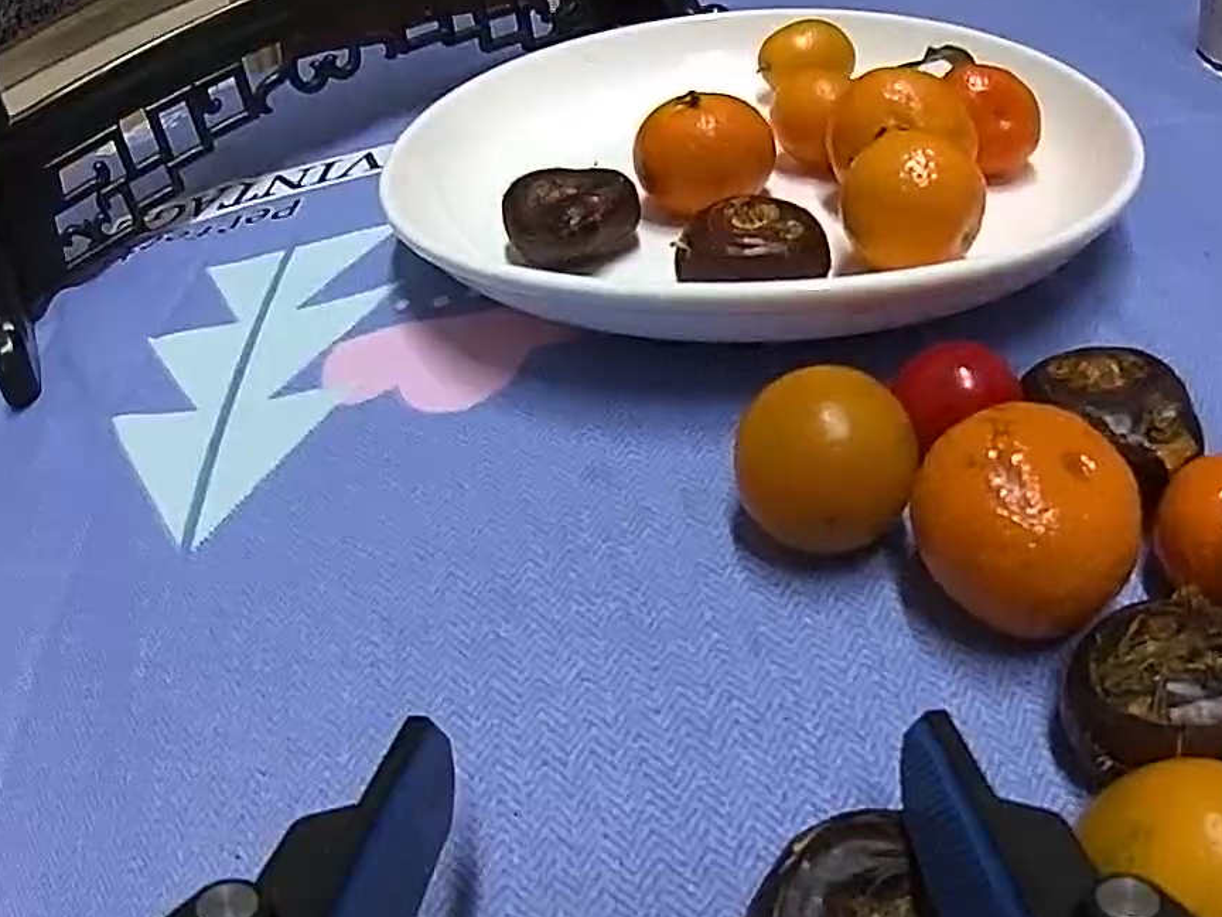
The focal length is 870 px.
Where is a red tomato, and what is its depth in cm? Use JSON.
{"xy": [956, 387], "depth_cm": 17.6}
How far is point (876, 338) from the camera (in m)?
0.227
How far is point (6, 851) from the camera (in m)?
0.141
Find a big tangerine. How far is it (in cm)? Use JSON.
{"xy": [1023, 521], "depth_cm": 14.1}
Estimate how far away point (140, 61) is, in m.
0.295
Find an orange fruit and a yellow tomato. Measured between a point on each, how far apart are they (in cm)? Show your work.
Orange fruit: pixel (1193, 842), depth ~ 9.5 cm
Yellow tomato: pixel (826, 460), depth ~ 15.8 cm
Offset across the image ~ 6.7 cm
Depth offset = 15.8 - 9.5 = 6.3 cm
Straight-line distance = sqrt(offset across the image**2 + depth offset**2) = sqrt(6.7**2 + 6.3**2) = 9.2 cm
